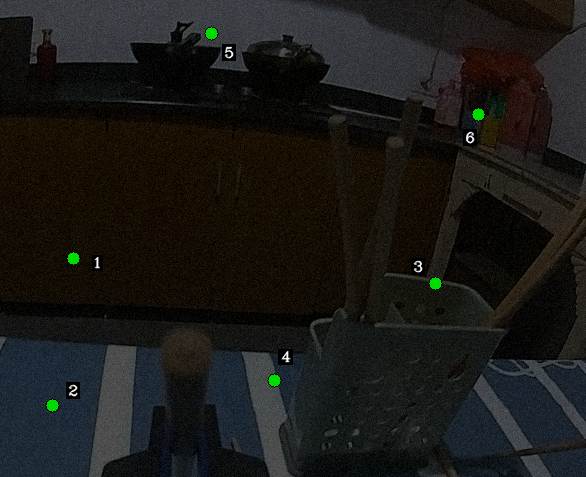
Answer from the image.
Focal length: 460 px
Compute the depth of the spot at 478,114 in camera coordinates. 197.7 cm
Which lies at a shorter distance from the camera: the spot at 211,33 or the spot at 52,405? the spot at 52,405
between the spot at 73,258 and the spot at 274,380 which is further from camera the spot at 73,258
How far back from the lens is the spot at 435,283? 33.3 cm
